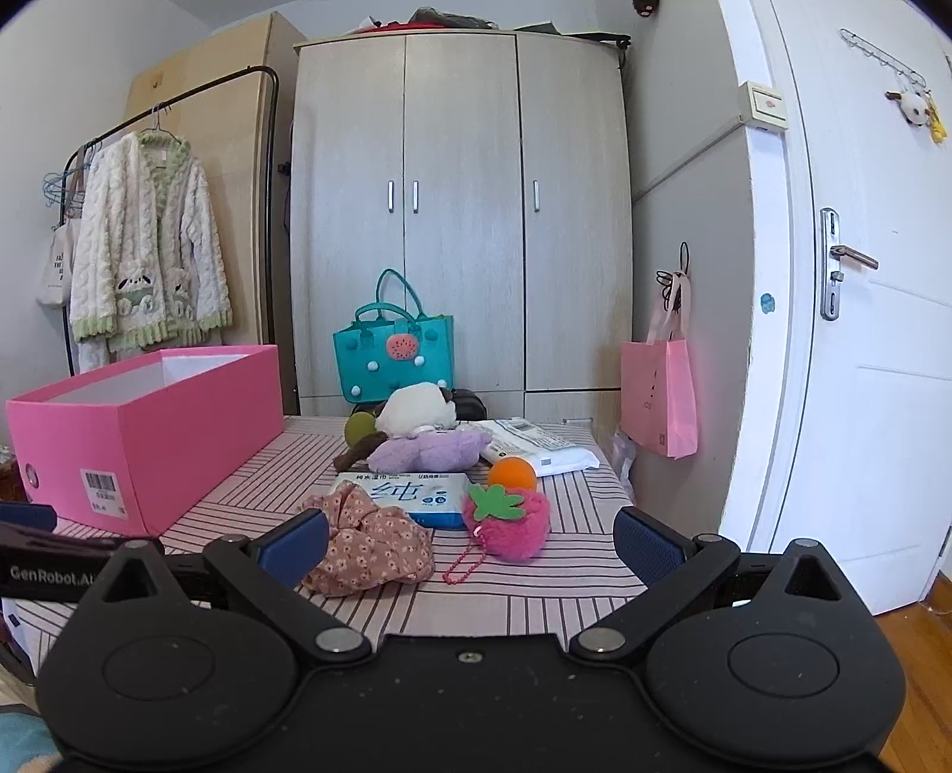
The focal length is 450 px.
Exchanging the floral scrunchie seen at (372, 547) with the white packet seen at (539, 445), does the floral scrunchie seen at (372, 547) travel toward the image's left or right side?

right

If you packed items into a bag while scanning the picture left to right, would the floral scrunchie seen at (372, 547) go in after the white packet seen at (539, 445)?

no

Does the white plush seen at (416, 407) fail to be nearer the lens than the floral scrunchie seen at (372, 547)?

yes

